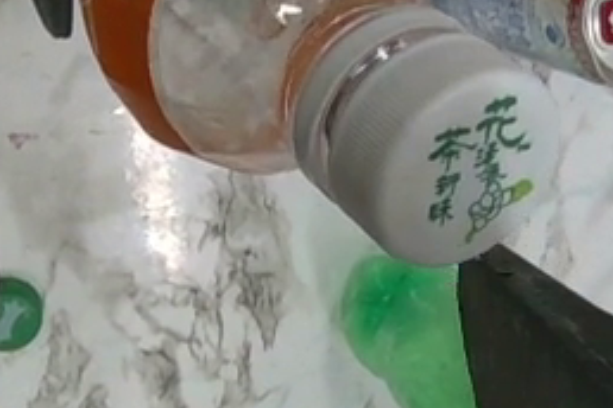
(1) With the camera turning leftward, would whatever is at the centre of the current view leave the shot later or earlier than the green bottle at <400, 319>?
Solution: later
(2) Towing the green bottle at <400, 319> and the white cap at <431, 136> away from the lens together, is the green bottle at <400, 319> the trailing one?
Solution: no
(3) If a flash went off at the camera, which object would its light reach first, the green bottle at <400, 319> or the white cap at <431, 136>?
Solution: the white cap
